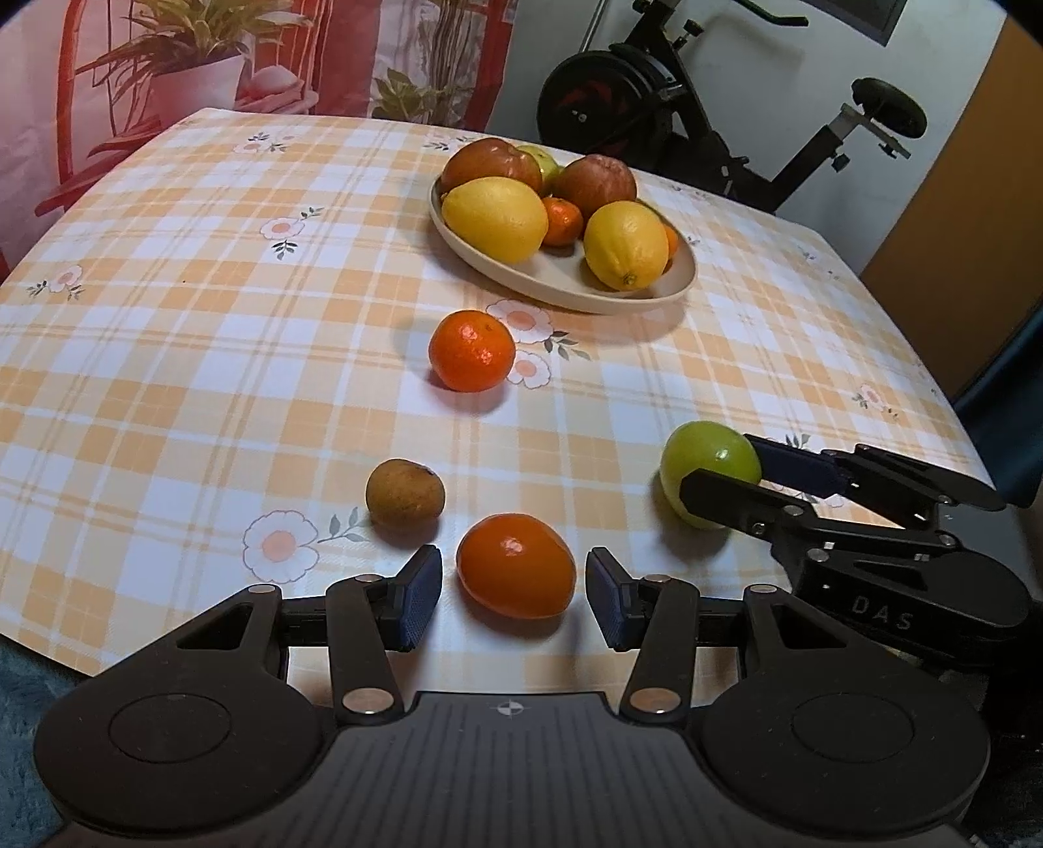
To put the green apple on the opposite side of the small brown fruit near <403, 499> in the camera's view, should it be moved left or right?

Left.

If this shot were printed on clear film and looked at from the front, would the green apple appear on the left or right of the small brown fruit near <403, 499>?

Right.

